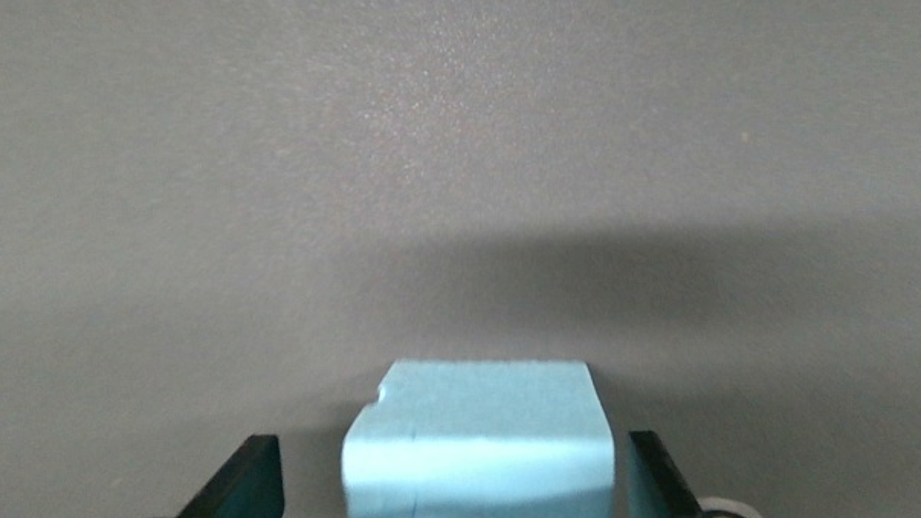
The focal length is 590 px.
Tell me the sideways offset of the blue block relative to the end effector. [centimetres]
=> Maybe 0.8 centimeters right.
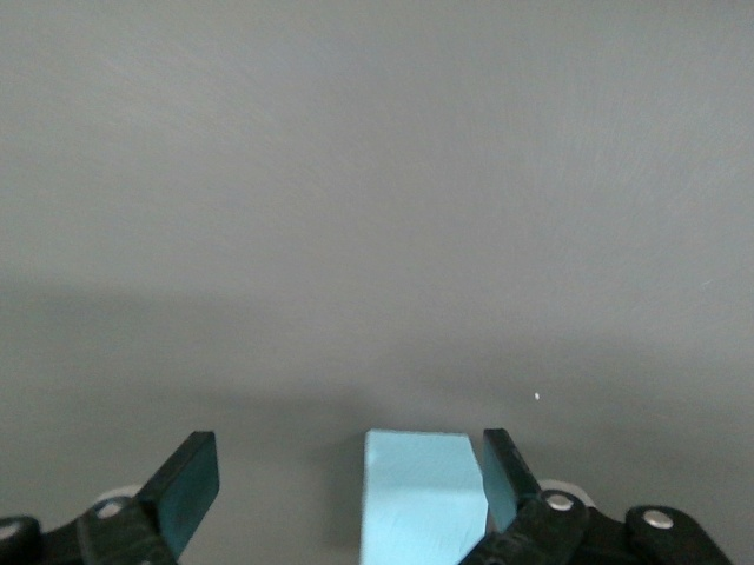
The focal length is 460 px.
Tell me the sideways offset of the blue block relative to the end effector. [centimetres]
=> Maybe 3.1 centimeters right.
